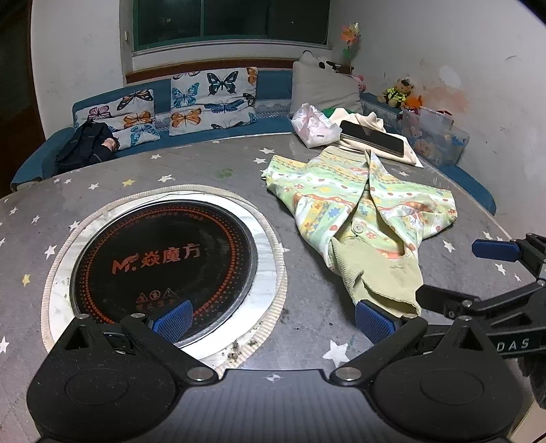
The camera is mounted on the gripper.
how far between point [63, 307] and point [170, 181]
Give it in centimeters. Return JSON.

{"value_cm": 26.7}

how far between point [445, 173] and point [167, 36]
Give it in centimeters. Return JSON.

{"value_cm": 259.6}

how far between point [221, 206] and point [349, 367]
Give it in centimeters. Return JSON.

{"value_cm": 31.9}

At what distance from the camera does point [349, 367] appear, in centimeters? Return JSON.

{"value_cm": 6.3}

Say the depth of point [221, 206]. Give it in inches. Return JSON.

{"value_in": 14.0}

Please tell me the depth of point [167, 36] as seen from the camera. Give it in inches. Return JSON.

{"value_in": 66.2}

